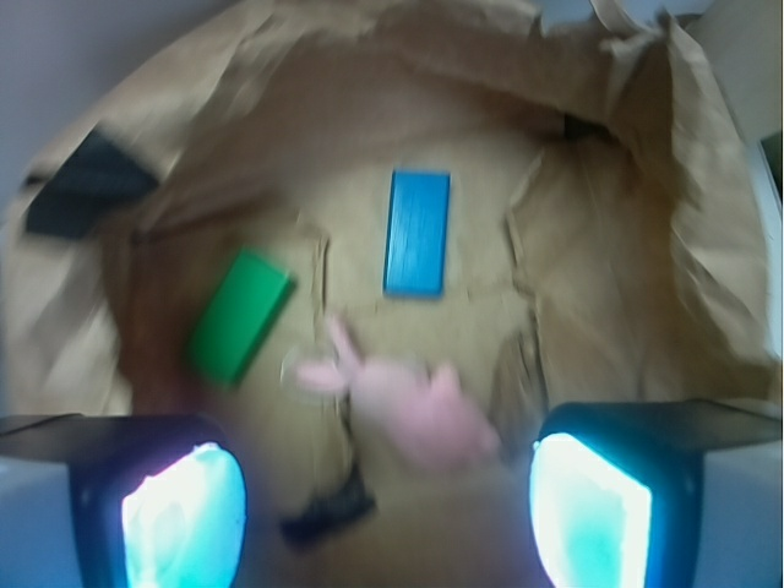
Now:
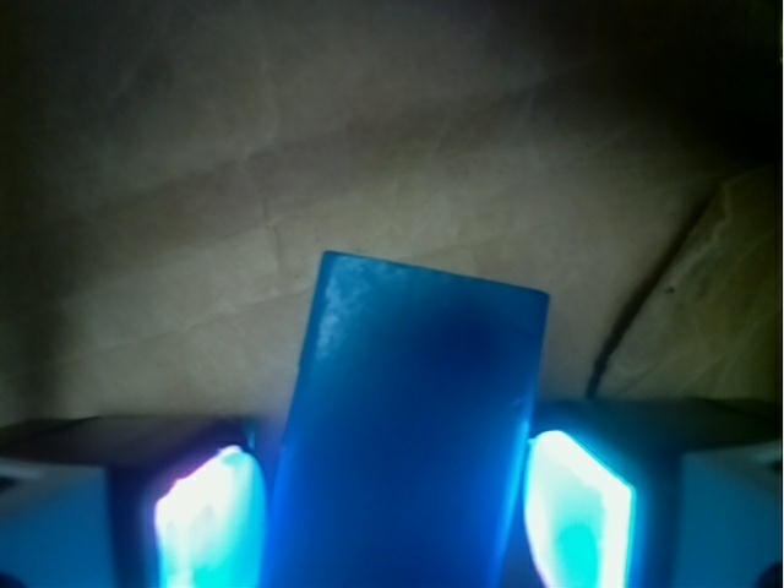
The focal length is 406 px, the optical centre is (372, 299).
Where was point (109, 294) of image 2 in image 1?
[351, 177]
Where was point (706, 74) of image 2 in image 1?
[533, 120]
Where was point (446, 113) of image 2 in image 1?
[452, 131]
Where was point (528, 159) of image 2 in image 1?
[476, 145]
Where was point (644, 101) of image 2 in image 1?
[512, 129]
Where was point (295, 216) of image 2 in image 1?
[407, 158]
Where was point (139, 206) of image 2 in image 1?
[365, 152]
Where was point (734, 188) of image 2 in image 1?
[543, 156]
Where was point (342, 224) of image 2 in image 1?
[420, 162]
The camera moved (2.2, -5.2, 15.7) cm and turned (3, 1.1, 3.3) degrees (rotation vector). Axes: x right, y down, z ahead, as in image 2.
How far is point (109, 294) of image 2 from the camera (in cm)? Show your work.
Match in image 1: (351, 177)
Lens distortion: too large to triangulate
Depth ≈ 6.2 cm
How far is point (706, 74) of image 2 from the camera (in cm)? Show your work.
Match in image 1: (533, 120)
Lens distortion: too large to triangulate
Depth ≈ 5.8 cm
